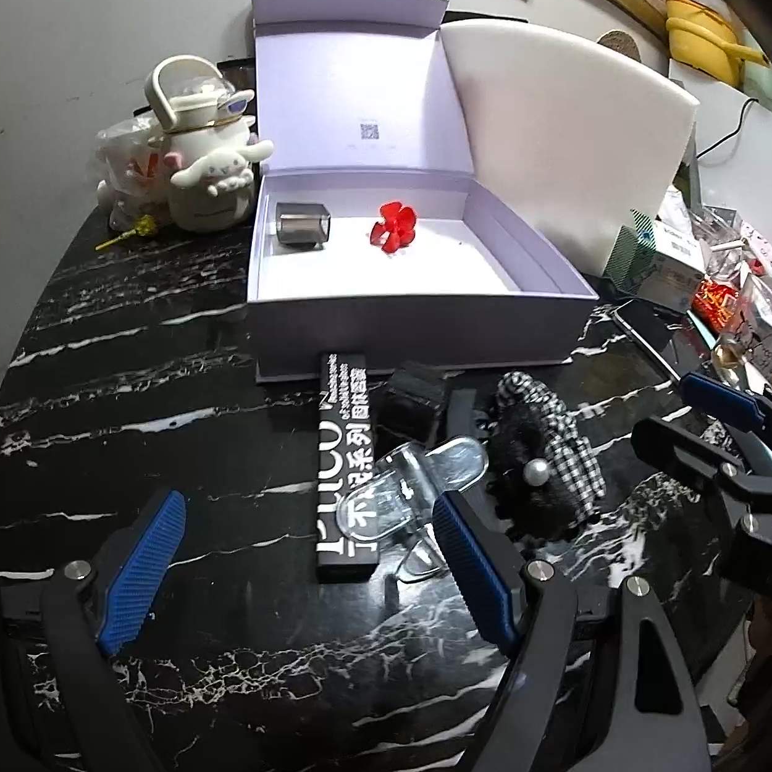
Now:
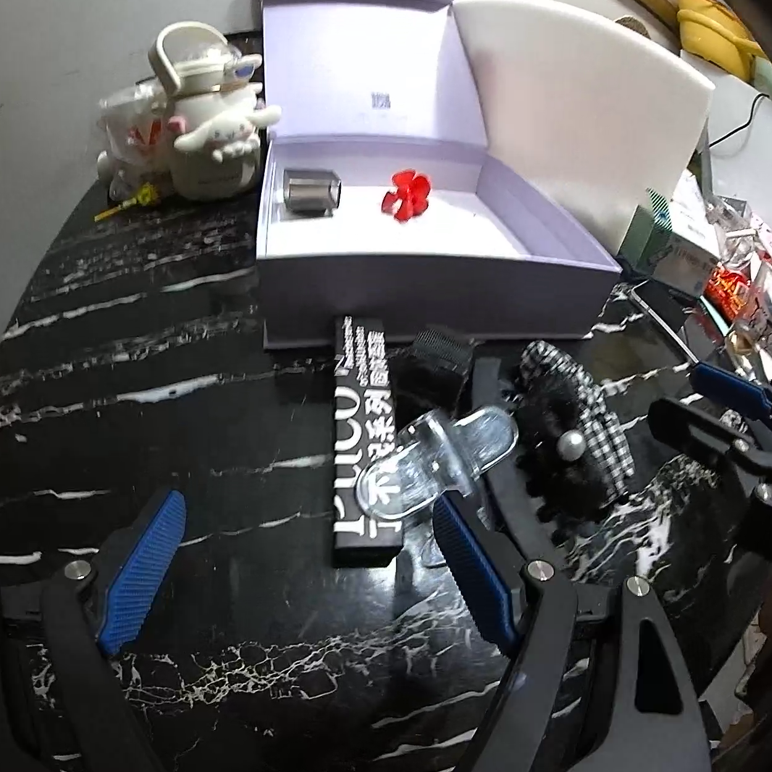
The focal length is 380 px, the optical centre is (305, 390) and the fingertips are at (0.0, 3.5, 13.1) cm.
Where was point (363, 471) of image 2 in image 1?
[343, 497]
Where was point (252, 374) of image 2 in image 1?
[246, 407]
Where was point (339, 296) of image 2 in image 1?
[325, 333]
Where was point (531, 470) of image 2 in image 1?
[499, 496]
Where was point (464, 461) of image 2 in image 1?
[435, 487]
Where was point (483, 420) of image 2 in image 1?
[455, 449]
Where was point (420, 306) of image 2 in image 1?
[402, 340]
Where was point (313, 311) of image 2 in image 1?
[302, 347]
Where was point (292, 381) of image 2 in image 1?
[282, 413]
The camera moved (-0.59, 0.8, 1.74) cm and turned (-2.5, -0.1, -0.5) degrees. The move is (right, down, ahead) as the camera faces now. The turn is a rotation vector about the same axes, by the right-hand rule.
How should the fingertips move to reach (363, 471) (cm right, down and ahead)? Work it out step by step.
Same point in image 1: (343, 497)
Lens distortion: small
Without the rotation = (343, 497) rotated by (2.5, 0.1, 0.5) degrees = (342, 480)
Disparity in x = 342 - 363 = -21 px
Pixels from centre = 342 - 305 = 37 px
Depth = (focal length × move right - pixels from centre × move ahead) / disparity = (380 × (-0.59) - 37 × 1.74) / (-21) = (-224.2 - 64.38) / (-21) = -288.58 / (-21) = 13.7 cm
Right of the camera = (x - centre x) × depth / focal length = (363 - 305) × 13.7 / 380 = 2.1 cm
Down from the camera = (y - centre y) × depth / focal length = (471 - 390) × 13.7 / 380 = 2.9 cm
From the fingertips = (right, down, depth) - fingertips = (2.1, 2.9, 13.7) - (0.0, 3.5, 13.1) = (2.1, -0.6, 0.6) cm
Between the fingers? maybe
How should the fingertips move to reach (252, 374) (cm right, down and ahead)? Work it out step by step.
Same point in image 1: (246, 407)
Lens distortion: small
Without the rotation = (246, 407) rotated by (2.5, 0.1, 0.5) degrees = (247, 390)
Disparity in y = 390 - 374 = 16 px
Pixels from centre = 390 - 390 = 0 px
Depth = (focal length × move down - pixels from centre × move ahead) / disparity = (380 × 0.8 - 0 × 1.74) / 16 = (304 - 0) / 16 = 304 / 16 = 19.0 cm
Right of the camera = (x - centre x) × depth / focal length = (252 - 305) × 19.0 / 380 = -2.6 cm
Down from the camera = (y - centre y) × depth / focal length = (374 - 390) × 19.0 / 380 = -0.8 cm
From the fingertips = (right, down, depth) - fingertips = (-2.6, -0.8, 19.0) - (0.0, 3.5, 13.1) = (-2.6, -4.3, 5.9) cm
Between the fingers? no
